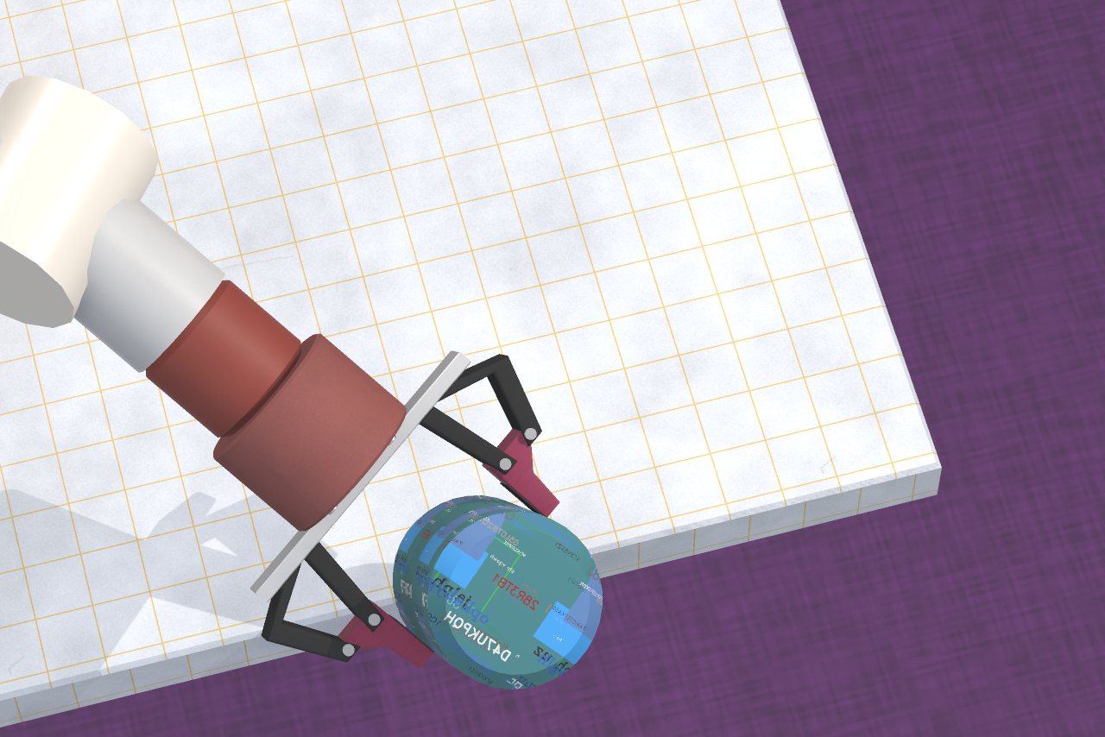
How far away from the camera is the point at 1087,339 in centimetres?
251.3

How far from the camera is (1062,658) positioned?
2417 millimetres

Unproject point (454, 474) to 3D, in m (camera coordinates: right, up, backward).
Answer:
(-0.040, -0.044, -1.709)

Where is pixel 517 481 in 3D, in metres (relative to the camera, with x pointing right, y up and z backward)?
(-0.013, -0.043, -1.579)

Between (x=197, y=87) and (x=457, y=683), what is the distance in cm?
69.7

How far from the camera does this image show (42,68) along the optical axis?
5.906 feet

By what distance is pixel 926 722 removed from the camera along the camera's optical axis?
94.48 inches

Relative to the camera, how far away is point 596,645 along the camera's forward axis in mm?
2424

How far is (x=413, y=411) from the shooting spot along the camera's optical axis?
157.0 centimetres

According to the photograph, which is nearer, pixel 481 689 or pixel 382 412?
pixel 382 412

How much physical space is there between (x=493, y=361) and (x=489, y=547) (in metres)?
0.09

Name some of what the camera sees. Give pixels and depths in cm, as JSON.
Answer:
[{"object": "jar", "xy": [497, 591], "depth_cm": 153.0}]

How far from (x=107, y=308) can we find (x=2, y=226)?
0.176 ft

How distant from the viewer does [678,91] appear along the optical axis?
1.79 m

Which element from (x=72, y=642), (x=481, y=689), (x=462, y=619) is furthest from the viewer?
(x=481, y=689)

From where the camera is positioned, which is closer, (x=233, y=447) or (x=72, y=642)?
(x=233, y=447)

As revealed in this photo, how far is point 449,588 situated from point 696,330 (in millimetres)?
253

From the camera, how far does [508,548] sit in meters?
1.53
